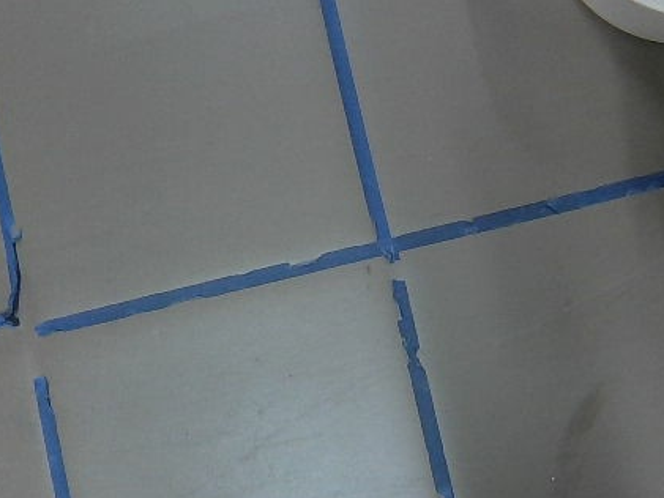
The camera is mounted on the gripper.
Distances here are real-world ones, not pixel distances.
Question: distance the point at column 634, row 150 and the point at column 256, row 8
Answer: around 10 inches

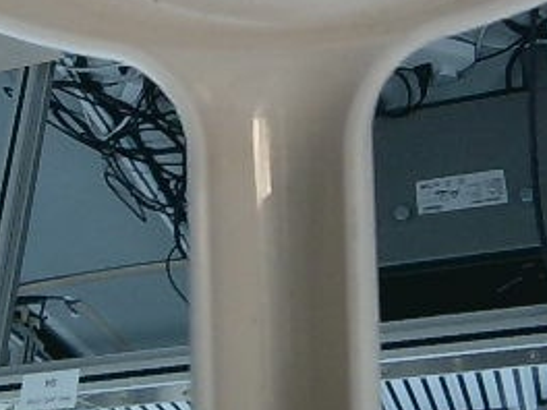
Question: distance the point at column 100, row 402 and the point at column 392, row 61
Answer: around 38 inches

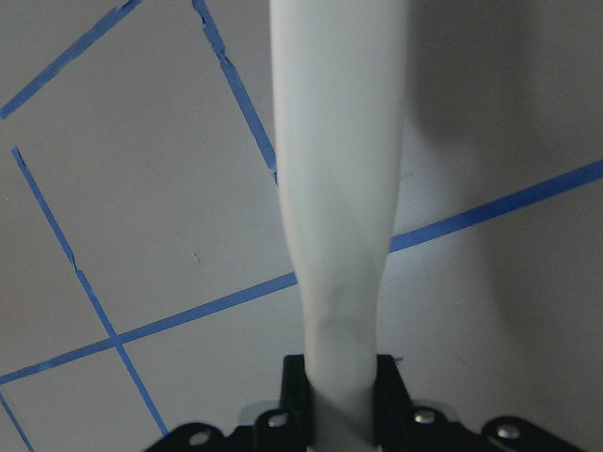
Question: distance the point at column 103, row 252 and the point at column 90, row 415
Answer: around 8 inches

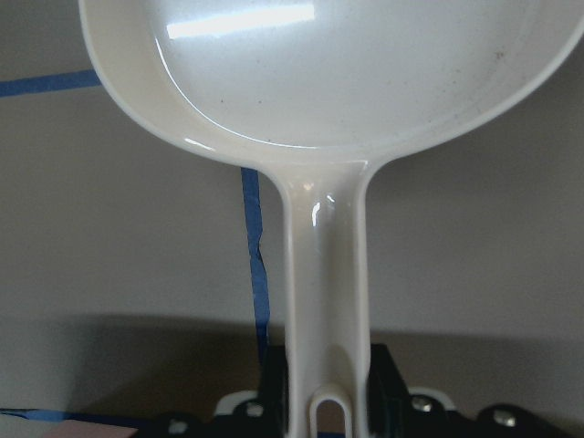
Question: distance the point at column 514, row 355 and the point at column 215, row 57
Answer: around 9 inches

